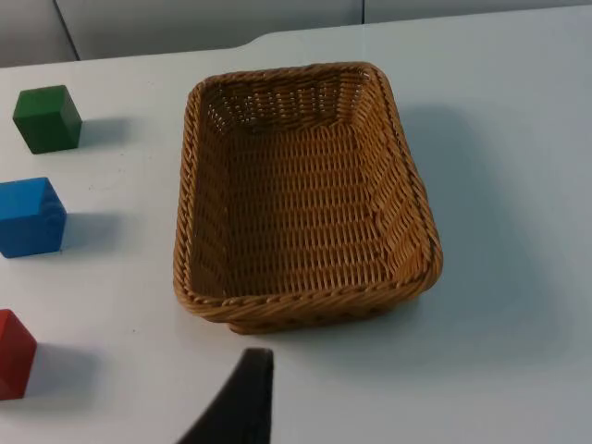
Input: Please work out how wide the basket @ 305,301 is. (in m) Tell me briefly.
Output: Maybe 0.197 m.
Input: What's the camera depth reading for the blue cube @ 30,216? (in m) Tell me briefly.
Output: About 0.491 m from the camera.
Input: Can you measure the basket @ 305,301 to the blue cube @ 30,216? (in m) Tell me briefly.
Output: Roughly 0.263 m.
Input: How far into the scene is the basket @ 305,301, counting from the camera? (in m) Answer in a sentence.
Output: I'd say 0.395 m.
